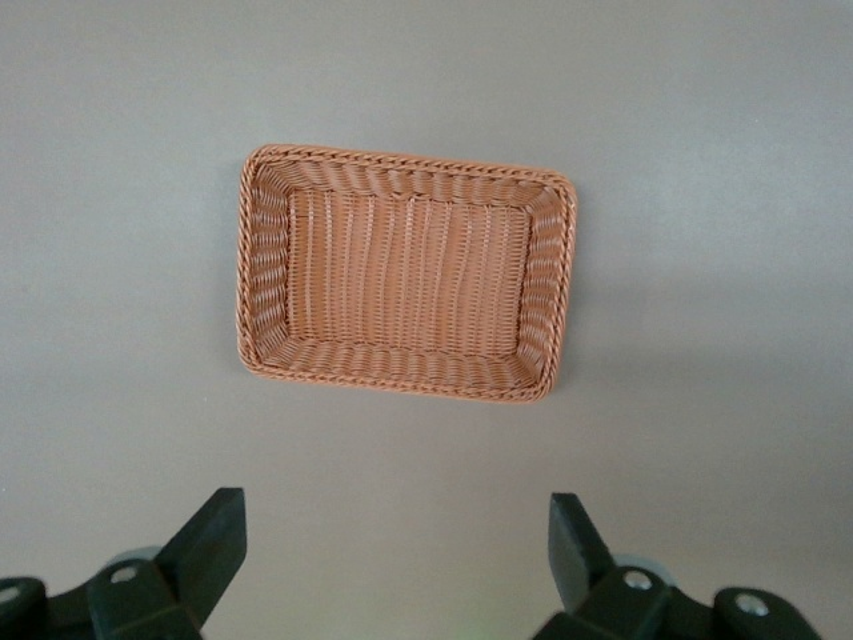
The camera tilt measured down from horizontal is 82 degrees.
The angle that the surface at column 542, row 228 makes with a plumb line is 21 degrees.
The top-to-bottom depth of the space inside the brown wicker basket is 58 mm.
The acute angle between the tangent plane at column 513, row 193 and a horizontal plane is 66 degrees.
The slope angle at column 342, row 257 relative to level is 1 degree.
